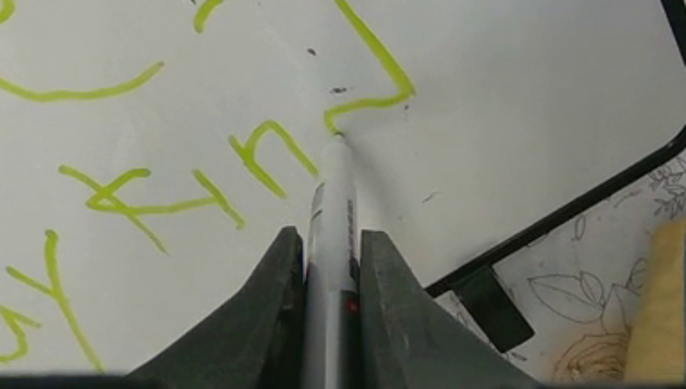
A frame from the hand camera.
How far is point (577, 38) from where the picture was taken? It's roughly 0.205 metres from the lens.
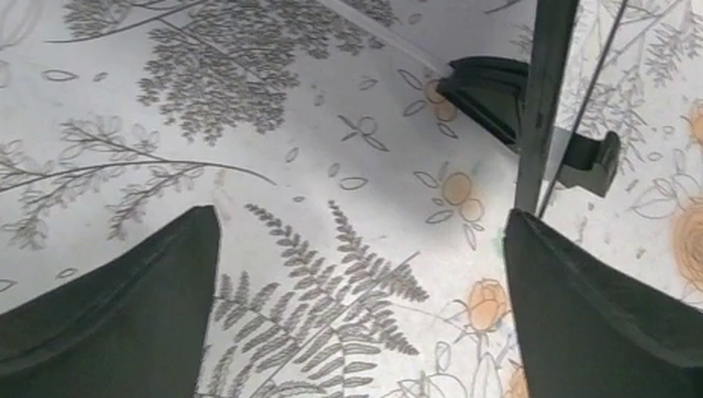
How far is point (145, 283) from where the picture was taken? It's roughly 0.101 metres from the lens.
